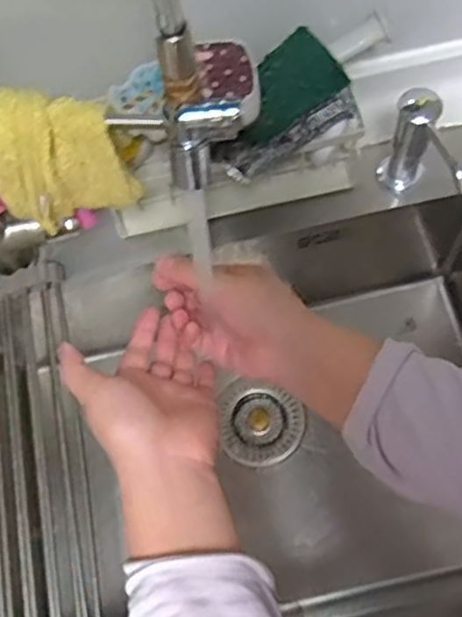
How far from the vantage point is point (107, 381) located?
1.380ft

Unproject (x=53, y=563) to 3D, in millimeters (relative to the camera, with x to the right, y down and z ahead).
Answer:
(-146, 209, 557)

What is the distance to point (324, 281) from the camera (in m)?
0.881

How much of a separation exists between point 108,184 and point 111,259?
19.3 cm

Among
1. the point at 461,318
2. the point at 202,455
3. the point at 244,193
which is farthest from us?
the point at 461,318

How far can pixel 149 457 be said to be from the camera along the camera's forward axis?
1.277 ft

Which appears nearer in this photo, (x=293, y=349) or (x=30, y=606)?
(x=293, y=349)

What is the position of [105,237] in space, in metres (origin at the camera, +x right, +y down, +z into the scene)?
(-0.123, -0.070, 0.661)

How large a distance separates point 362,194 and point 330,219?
41mm

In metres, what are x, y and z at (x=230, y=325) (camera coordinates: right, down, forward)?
(0.000, 0.011, 0.461)

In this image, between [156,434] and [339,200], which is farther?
[339,200]

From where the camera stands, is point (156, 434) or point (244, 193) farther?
point (244, 193)

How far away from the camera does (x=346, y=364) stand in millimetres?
427

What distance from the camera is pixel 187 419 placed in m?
0.415

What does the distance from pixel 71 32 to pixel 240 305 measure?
0.288 m

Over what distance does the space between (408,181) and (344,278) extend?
0.771 feet

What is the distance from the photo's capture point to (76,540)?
22.03 inches

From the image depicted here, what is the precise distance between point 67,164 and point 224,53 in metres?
0.188

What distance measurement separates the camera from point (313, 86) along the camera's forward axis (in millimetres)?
547

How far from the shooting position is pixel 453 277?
32.76 inches

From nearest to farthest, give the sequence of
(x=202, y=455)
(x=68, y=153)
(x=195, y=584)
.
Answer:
(x=195, y=584) → (x=202, y=455) → (x=68, y=153)

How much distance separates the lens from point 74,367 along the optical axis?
0.444 m

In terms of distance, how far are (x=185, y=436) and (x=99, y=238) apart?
0.314 metres
